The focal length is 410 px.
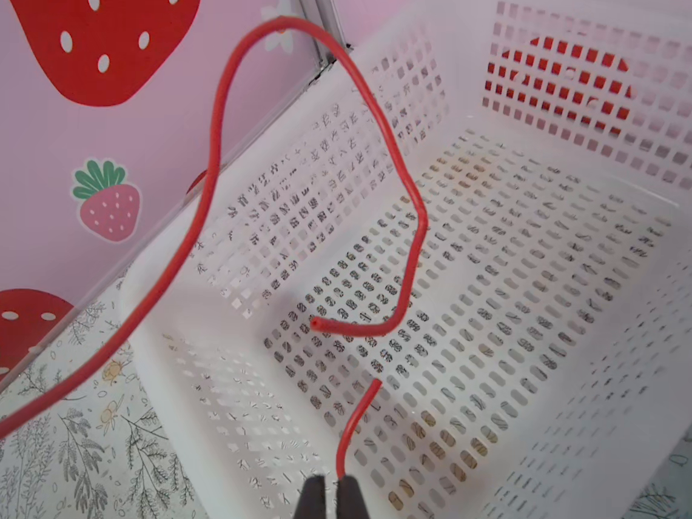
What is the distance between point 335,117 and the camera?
0.305m

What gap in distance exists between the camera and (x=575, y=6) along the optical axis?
0.893 feet

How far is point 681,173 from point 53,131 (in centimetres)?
50.9

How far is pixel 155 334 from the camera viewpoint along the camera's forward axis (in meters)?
0.237

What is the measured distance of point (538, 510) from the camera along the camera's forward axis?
6.15 inches

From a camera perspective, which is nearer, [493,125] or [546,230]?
[546,230]

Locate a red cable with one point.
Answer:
[217,125]

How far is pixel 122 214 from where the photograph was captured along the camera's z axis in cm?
46.1

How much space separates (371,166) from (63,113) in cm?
29.3

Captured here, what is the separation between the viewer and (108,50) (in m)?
0.380

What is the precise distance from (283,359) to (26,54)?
1.062 feet

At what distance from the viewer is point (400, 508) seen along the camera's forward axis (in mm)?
242

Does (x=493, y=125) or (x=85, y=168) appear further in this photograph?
(x=85, y=168)

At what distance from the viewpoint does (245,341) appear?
12.51 inches

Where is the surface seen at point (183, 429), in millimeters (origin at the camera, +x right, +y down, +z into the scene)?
(-80, 78, 196)

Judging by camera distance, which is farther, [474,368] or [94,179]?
[94,179]

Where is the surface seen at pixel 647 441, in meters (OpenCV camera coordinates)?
(0.104, 0.059, 0.144)

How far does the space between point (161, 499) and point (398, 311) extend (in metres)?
0.217
